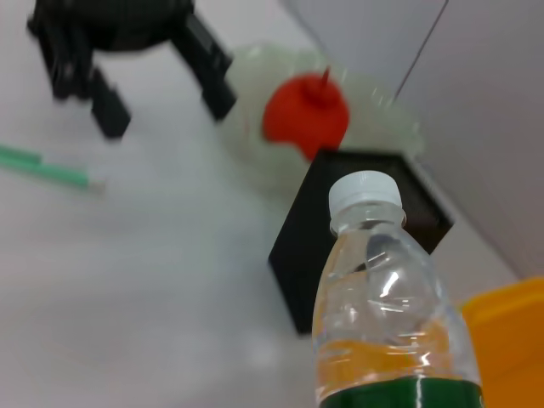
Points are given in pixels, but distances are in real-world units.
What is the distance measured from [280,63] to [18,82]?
0.850 ft

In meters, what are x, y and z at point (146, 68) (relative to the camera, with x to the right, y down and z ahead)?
(-0.142, -0.148, 0.561)

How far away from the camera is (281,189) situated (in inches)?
19.01

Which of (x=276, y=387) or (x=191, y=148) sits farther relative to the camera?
(x=191, y=148)

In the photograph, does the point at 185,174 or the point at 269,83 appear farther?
the point at 269,83

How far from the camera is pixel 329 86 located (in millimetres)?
503

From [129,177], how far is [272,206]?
0.408 ft

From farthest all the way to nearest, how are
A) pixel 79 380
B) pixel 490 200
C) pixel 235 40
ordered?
pixel 235 40, pixel 490 200, pixel 79 380

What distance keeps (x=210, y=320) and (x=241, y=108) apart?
229mm

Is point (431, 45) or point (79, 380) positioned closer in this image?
point (79, 380)

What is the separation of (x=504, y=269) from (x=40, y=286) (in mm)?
409

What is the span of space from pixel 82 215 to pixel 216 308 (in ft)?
0.40

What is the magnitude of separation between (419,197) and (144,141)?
25.1cm

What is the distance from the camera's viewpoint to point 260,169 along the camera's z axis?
0.49 meters

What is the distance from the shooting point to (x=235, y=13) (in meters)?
0.75

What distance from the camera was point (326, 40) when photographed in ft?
2.43

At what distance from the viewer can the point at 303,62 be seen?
0.58 meters

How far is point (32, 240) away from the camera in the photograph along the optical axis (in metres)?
0.35

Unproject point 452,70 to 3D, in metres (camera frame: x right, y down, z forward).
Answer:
(0.187, -0.145, 0.554)

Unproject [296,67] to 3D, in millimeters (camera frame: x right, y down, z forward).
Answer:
(20, -153, 572)

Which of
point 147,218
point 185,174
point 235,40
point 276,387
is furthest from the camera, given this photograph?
point 235,40

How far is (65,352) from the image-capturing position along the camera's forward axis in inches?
11.87

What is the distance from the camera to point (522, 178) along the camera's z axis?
1.626ft
